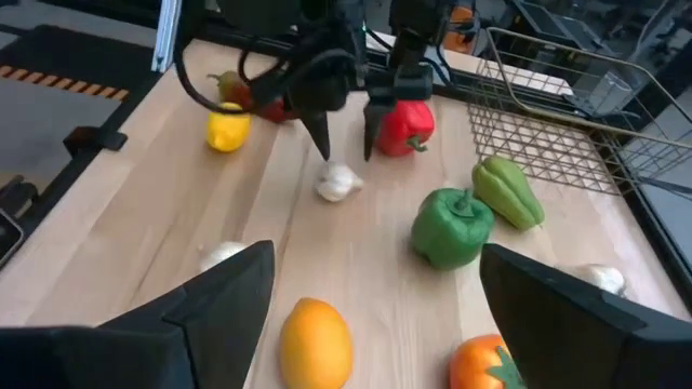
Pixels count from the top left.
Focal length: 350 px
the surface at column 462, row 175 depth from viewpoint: 19.6 in
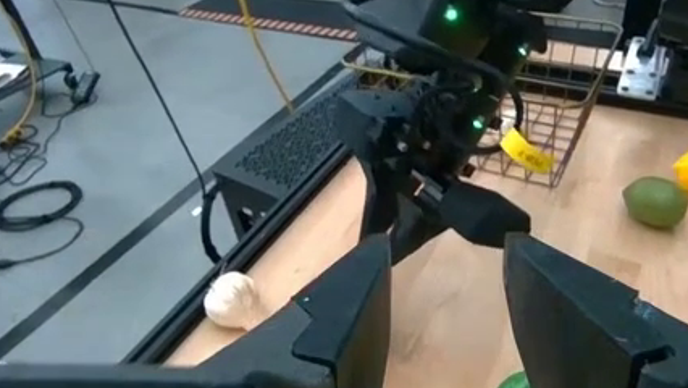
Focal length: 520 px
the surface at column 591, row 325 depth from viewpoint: 2.6 in
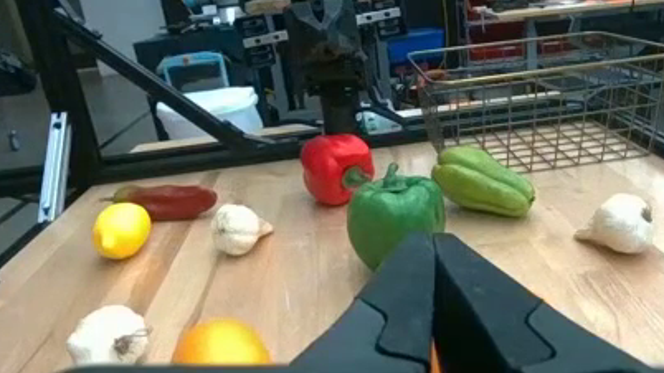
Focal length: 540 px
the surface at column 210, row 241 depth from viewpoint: 22.0 in
